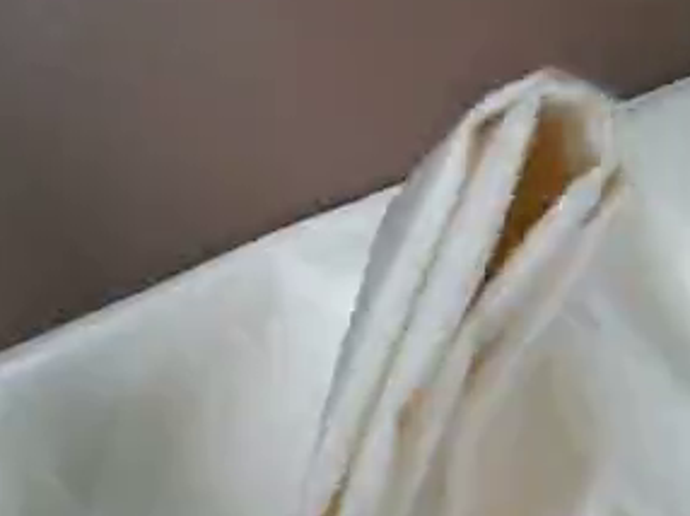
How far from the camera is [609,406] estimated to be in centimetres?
31.0

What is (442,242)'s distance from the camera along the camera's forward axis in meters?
0.123

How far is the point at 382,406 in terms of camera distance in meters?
0.125

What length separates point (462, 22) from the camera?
34.5 centimetres

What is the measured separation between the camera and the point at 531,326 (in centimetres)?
12.9

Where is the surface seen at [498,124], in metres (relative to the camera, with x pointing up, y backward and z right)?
(0.018, -0.128, 0.021)

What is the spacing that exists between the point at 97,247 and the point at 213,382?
0.076 m

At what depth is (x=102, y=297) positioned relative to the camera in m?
0.377

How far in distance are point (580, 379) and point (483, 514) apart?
0.061 metres

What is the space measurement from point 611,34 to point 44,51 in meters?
0.227

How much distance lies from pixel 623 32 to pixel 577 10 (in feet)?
0.059

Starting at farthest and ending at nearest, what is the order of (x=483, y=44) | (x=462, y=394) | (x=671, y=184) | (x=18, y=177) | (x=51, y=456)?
(x=18, y=177), (x=51, y=456), (x=483, y=44), (x=671, y=184), (x=462, y=394)

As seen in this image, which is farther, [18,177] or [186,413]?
[18,177]

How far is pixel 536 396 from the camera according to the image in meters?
0.313

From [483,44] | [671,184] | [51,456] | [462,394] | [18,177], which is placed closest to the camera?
[462,394]

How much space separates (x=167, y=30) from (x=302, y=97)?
6.4 centimetres

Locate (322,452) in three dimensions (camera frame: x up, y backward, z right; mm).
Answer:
(-27, -128, -3)

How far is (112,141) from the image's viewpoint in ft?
1.253

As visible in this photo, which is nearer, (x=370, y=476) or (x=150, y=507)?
(x=370, y=476)

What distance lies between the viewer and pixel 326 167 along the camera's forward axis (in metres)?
0.356

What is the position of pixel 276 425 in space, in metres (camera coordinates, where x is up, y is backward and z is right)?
(-0.063, -0.347, -0.025)

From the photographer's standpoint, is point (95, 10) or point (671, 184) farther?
point (95, 10)

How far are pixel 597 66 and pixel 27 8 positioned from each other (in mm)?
233
